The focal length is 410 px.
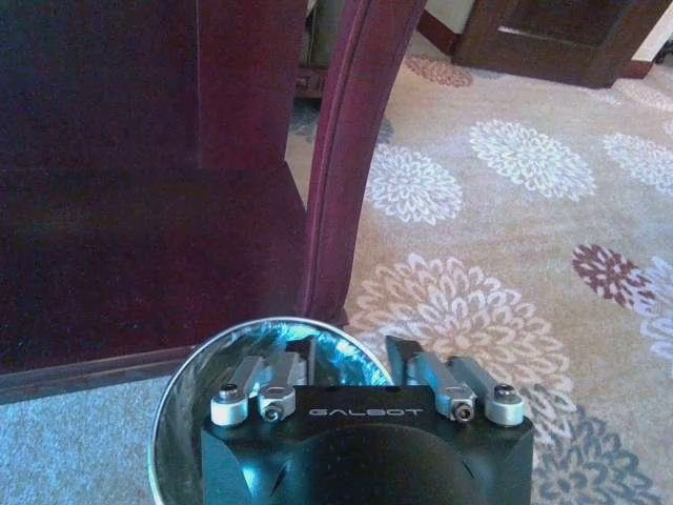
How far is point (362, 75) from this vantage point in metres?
0.42

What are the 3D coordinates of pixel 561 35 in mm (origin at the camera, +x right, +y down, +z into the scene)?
(993, -950, 1762)

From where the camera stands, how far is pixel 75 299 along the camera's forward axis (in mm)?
602

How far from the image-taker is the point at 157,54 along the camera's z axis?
677 millimetres

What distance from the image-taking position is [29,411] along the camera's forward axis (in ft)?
1.82

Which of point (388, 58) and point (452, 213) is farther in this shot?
point (452, 213)

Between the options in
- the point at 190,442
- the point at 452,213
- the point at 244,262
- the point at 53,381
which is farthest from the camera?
the point at 452,213

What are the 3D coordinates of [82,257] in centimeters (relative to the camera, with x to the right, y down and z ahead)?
(-39.7, 0.4, 65.0)

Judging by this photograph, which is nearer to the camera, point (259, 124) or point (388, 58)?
point (388, 58)

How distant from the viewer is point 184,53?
0.69 meters

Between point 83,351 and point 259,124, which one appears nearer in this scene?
point 83,351

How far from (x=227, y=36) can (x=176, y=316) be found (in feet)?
1.54

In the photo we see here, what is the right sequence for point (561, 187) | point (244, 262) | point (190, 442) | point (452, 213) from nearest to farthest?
point (190, 442)
point (244, 262)
point (452, 213)
point (561, 187)

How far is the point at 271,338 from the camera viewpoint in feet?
1.43

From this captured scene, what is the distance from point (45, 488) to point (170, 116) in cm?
60.5

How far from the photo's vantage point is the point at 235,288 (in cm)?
67.5

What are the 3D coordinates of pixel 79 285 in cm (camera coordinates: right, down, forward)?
(-38.2, 4.7, 61.8)

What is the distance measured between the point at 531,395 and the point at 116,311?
704 mm

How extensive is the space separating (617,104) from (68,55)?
84.77 inches

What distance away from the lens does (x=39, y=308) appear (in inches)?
22.87

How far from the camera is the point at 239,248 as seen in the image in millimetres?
731

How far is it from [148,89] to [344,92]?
0.45 meters

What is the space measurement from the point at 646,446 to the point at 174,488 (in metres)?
0.78
